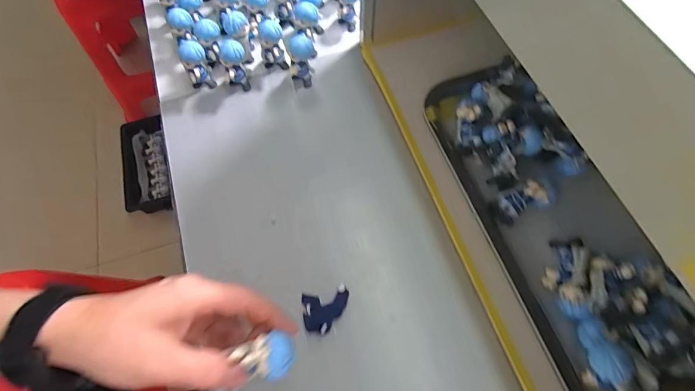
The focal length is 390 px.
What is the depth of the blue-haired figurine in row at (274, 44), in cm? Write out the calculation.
Edges: (271, 18), (281, 69)
Actual size ≈ 6.0 cm
Size in the image = √((281 − 271)² + (69 − 18)²) = 52 px
Distance from the camera = focal length × actual size ÷ size in the image = 390 × 6.0 ÷ 52 = 45.0 cm
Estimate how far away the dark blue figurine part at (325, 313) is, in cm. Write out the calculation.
Edges: (344, 285), (307, 332)
Actual size ≈ 5.2 cm
Size in the image = √((344 − 307)² + (332 − 285)²) = 60 px
Distance from the camera = focal length × actual size ÷ size in the image = 390 × 5.2 ÷ 60 = 33.8 cm
